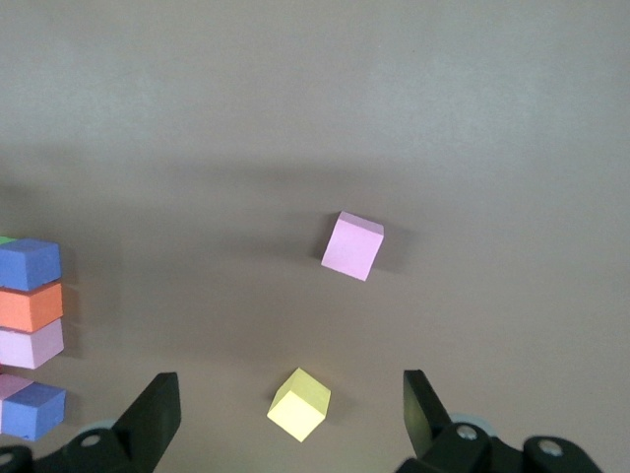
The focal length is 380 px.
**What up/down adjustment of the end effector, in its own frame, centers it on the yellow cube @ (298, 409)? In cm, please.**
Move the gripper 22.1 centimeters down.

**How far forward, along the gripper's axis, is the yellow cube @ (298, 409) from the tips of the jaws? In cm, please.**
Roughly 34.5 centimeters.

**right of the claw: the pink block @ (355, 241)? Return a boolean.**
true

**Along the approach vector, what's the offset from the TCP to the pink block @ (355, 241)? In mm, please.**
I'd say 298 millimeters.

